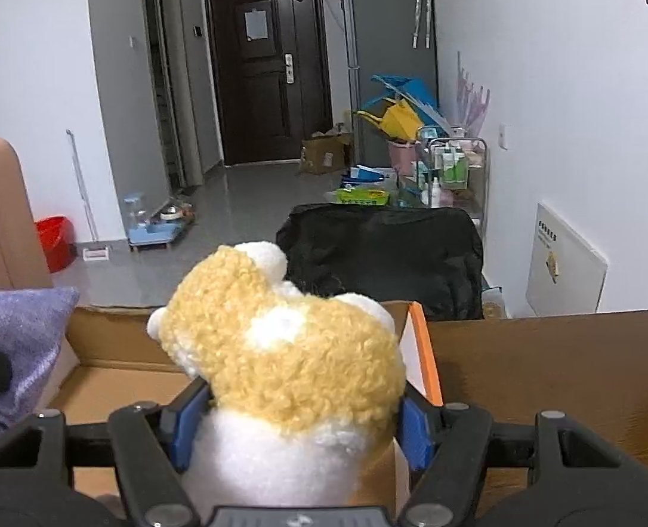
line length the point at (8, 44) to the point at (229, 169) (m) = 2.69
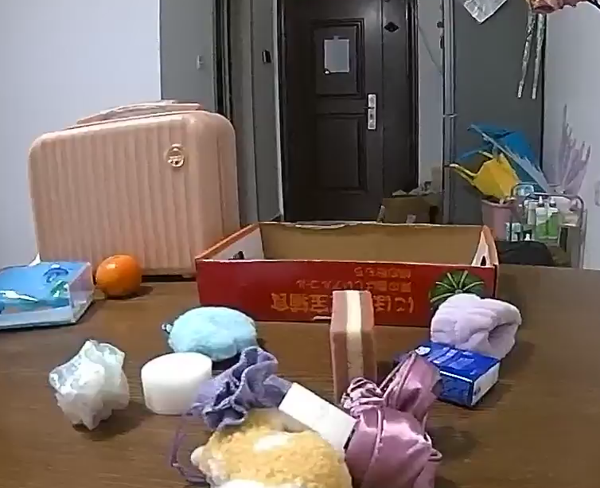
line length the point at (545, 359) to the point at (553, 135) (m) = 2.59
